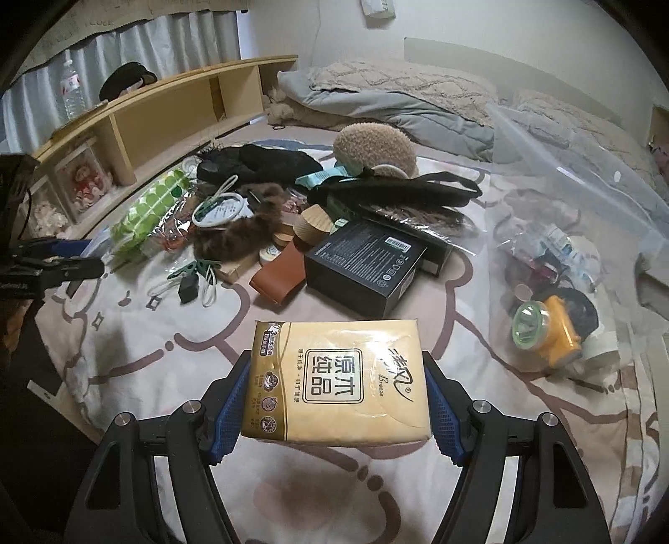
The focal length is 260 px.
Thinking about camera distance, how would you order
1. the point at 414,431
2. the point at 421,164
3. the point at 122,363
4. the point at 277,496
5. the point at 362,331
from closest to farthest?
1. the point at 414,431
2. the point at 362,331
3. the point at 277,496
4. the point at 122,363
5. the point at 421,164

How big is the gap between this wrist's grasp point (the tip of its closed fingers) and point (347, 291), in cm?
13.0

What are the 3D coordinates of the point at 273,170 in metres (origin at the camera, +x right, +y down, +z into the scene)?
(-0.102, -0.190, 0.377)

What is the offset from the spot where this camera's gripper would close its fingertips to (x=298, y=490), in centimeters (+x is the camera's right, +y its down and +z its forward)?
(-3.0, 11.6, 2.0)

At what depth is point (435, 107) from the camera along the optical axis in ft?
2.004

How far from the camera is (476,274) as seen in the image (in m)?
0.299

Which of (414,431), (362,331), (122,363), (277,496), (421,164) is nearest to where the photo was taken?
(414,431)

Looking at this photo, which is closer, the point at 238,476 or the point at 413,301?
the point at 238,476

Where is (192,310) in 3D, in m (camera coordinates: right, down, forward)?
(-0.177, 0.027, 0.281)

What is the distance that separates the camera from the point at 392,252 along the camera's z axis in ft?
0.874

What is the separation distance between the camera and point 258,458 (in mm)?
166

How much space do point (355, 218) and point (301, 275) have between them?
0.099 m

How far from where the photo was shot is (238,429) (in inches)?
3.13

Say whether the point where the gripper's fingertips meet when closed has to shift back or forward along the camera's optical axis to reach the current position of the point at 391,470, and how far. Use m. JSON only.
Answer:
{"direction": "forward", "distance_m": 0.029}

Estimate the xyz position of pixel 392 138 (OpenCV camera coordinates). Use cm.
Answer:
(8.7, -23.2, 34.7)

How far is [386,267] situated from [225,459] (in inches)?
9.06

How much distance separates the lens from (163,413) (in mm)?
181

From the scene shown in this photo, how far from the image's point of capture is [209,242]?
311mm

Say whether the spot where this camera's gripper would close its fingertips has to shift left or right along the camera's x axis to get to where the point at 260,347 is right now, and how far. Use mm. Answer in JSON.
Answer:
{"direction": "left", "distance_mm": 33}

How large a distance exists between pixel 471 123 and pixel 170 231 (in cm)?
82.1

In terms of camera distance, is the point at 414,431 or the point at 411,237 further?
the point at 411,237

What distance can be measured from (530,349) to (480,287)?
0.351ft

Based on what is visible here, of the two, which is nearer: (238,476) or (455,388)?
(455,388)

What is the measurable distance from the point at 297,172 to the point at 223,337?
27.8 cm

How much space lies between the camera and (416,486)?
0.481ft

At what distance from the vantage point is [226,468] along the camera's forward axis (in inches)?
6.14

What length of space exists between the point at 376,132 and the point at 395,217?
6.63 inches
